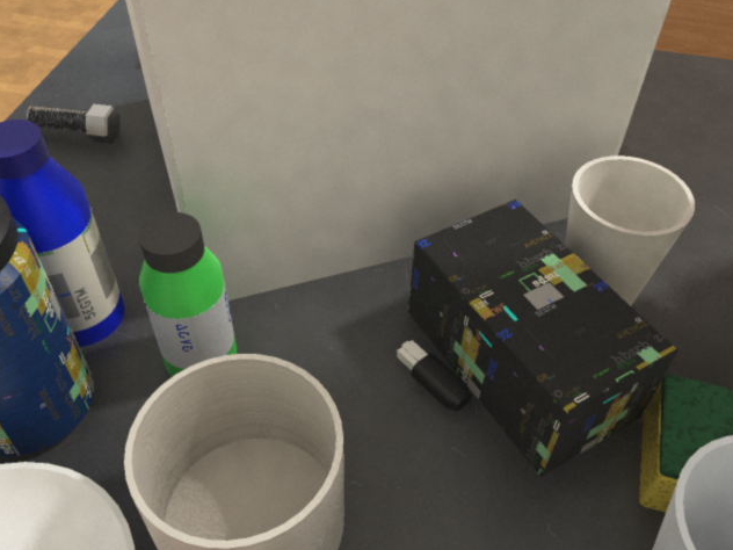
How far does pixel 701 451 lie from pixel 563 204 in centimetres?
24.3

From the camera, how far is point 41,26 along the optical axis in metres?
2.100

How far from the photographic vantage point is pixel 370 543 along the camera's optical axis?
1.175 ft

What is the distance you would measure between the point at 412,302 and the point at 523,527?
5.69 inches

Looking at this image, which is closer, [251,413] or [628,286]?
[251,413]

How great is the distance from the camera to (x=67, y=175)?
0.379 metres

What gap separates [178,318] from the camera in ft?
1.227

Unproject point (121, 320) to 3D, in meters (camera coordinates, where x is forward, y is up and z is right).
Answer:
(0.448, -0.028, -0.150)

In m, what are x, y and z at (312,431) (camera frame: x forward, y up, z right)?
(0.363, -0.077, -0.027)

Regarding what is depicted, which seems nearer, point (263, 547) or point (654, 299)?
point (263, 547)

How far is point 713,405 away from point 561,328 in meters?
0.086

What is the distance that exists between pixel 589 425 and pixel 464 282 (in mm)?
96

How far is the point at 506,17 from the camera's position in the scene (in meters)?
0.378

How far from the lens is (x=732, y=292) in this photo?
473 millimetres

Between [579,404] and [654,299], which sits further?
[654,299]

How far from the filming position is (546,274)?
0.394 meters

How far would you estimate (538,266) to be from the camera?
398mm
